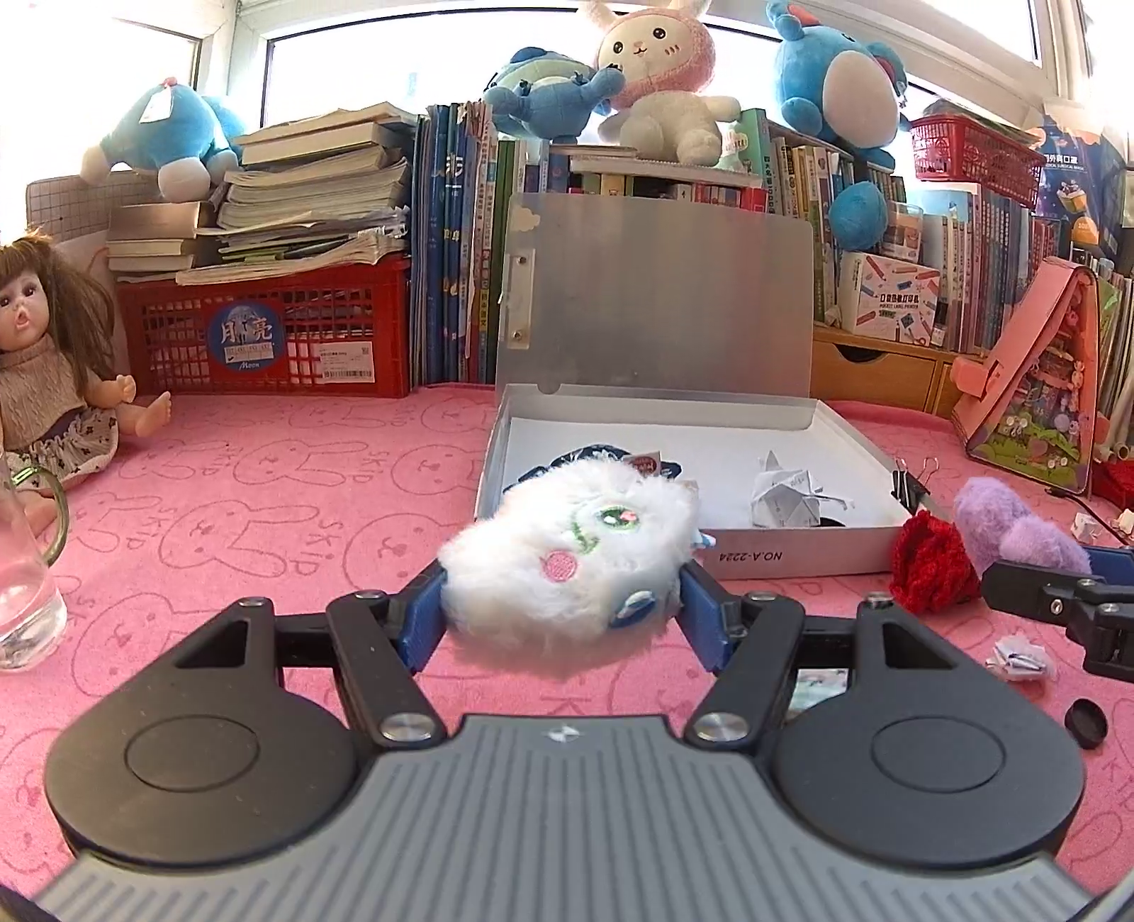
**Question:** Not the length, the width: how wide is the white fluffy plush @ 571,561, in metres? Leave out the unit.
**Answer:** 0.059

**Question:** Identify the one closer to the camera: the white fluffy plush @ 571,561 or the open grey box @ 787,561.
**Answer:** white fluffy plush

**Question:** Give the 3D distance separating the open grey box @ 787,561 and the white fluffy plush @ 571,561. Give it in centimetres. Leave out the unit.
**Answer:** 18.9

